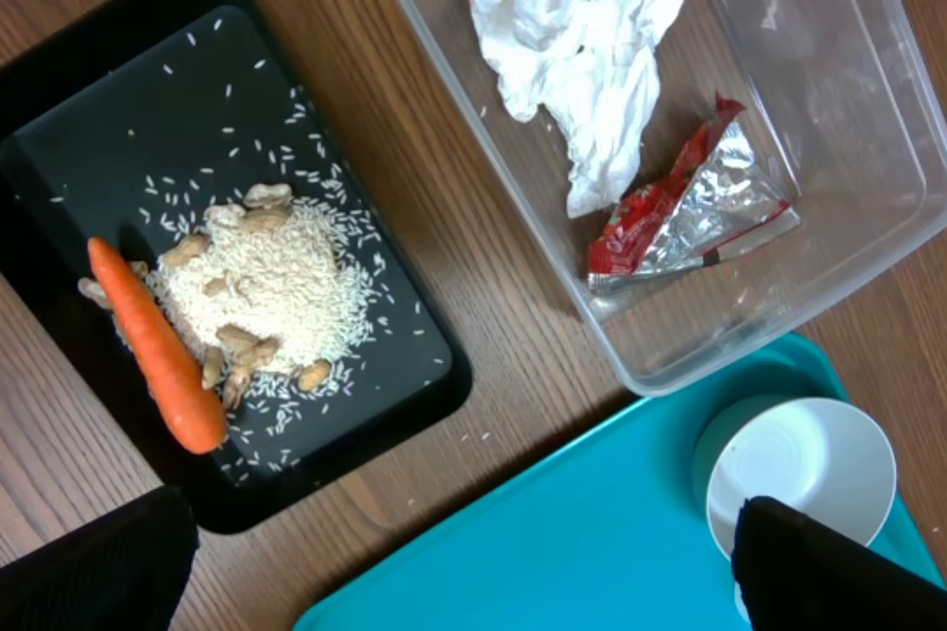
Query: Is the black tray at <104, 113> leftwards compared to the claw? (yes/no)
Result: Yes
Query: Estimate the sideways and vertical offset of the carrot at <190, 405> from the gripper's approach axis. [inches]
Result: 6.2 to the left, then 4.6 down
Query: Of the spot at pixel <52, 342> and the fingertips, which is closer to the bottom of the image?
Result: The fingertips
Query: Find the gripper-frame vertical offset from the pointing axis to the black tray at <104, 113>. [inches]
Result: 1.4 up
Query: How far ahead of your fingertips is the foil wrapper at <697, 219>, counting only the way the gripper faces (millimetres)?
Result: 234
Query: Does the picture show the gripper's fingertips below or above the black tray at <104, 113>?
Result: Below
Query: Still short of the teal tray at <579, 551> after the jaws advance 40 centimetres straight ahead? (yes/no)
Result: No
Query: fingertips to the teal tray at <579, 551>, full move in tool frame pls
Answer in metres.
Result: 0.077 to the right, then 0.244 down, then 0.209 forward
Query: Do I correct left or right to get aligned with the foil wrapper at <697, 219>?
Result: right
